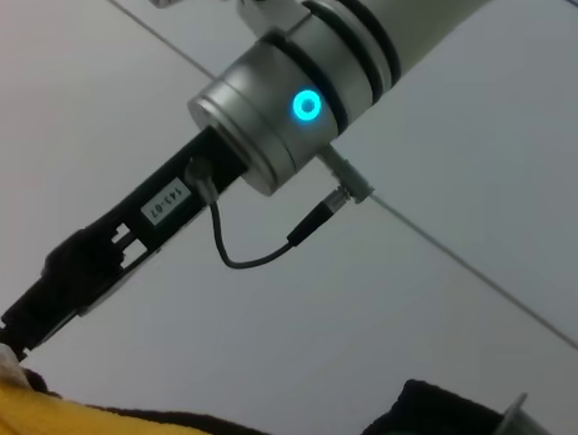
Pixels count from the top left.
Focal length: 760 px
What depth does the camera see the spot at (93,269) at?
14.3 inches
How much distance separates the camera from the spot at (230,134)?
14.3 inches
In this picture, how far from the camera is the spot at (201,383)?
22.6 inches
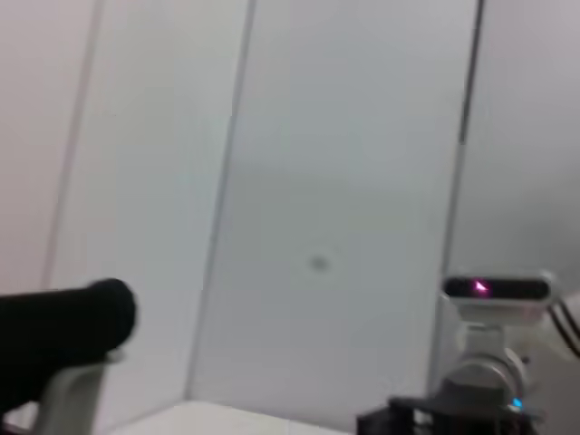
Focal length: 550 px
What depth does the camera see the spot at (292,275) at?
37.4 inches
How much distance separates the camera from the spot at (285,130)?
37.9 inches
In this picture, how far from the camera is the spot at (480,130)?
40.1 inches
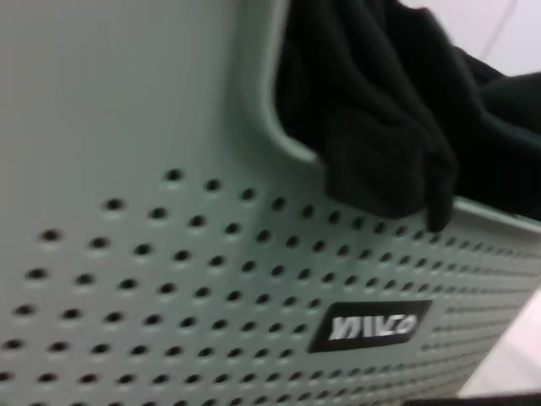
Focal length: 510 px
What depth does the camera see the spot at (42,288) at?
4.8 inches
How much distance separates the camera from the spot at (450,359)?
10.2 inches
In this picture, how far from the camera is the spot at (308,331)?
7.0 inches
